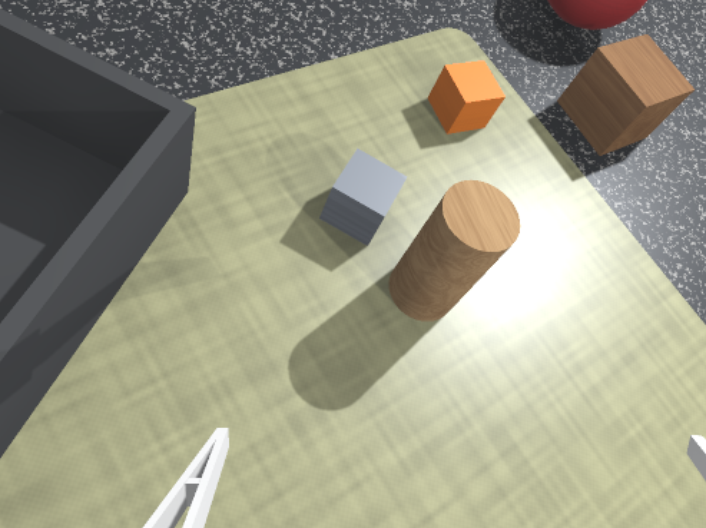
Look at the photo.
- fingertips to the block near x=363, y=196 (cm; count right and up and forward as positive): -2.4, +2.3, +13.9
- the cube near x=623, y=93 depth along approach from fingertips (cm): 22.3
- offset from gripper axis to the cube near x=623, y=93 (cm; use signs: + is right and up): +11.1, +5.7
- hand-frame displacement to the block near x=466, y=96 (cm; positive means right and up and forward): +2.6, +5.7, +20.3
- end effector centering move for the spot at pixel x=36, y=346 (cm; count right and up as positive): -12.2, +0.0
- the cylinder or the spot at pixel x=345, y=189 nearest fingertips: cylinder
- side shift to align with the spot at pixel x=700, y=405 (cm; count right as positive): +13.4
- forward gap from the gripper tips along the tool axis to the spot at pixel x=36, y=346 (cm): 4.7
